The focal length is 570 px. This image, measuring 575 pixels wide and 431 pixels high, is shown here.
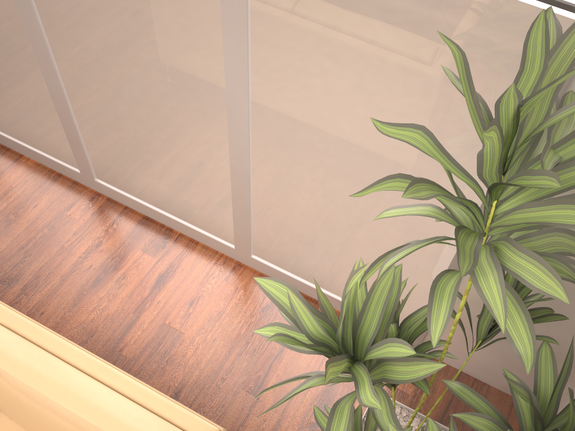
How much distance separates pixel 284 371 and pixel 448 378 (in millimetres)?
815

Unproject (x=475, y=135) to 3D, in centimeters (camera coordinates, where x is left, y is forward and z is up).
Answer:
(-58, 176, 25)

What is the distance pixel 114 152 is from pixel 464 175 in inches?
83.4

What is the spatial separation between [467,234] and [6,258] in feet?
8.68

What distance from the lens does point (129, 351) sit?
2.75m

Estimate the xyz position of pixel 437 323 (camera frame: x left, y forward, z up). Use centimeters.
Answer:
(-33, 121, -23)

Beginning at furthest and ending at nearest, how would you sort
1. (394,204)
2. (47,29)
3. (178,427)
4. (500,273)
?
1. (47,29)
2. (394,204)
3. (178,427)
4. (500,273)

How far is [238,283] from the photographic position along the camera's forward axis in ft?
9.91

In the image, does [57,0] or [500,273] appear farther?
[57,0]

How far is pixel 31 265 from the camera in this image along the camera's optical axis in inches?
119

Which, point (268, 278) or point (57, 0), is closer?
point (268, 278)

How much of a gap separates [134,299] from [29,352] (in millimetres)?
1068

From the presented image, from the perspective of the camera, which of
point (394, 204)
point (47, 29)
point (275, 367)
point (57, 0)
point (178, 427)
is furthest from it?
point (275, 367)

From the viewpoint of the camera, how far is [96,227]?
320cm

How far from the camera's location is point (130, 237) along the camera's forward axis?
317 centimetres

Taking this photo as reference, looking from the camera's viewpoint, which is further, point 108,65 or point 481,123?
point 108,65

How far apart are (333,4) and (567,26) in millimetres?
637

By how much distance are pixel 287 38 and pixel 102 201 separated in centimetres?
186

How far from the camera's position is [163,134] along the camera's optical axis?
8.54 ft

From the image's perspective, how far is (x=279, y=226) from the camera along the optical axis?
2.65m

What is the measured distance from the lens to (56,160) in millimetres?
3321

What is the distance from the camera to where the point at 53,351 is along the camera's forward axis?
6.23ft

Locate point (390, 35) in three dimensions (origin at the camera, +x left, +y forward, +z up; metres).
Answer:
(-0.30, 1.68, 0.52)
